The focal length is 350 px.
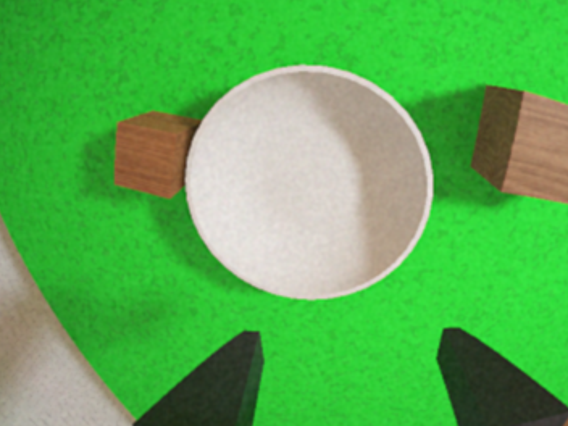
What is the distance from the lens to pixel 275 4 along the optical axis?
191mm

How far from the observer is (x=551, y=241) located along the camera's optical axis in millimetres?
223

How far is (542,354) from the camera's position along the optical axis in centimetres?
27.0

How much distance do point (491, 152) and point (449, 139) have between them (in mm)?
34

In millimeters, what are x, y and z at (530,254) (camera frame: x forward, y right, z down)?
(231, 197, 31)

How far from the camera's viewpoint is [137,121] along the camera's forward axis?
195mm

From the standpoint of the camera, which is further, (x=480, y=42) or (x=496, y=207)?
(x=496, y=207)

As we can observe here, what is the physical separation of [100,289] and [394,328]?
27.6 cm

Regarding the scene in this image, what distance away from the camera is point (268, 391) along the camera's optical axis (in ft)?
1.079

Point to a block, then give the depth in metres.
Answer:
(154, 152), 0.192 metres

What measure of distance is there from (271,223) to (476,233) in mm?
152

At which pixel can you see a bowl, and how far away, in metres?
(309, 183), 0.231 metres

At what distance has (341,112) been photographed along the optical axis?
0.205 meters

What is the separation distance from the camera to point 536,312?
0.251 meters

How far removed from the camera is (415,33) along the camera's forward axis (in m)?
0.186

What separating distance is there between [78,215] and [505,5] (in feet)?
1.195

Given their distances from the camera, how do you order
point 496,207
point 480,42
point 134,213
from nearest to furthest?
1. point 480,42
2. point 496,207
3. point 134,213

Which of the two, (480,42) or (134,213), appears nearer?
(480,42)

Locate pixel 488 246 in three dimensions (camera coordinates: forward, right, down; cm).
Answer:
(23.4, 15.5, 2.4)
